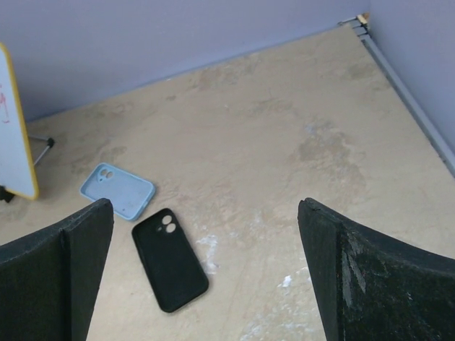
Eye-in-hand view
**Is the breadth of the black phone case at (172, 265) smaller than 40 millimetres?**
no

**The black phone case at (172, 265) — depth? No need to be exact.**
18 inches

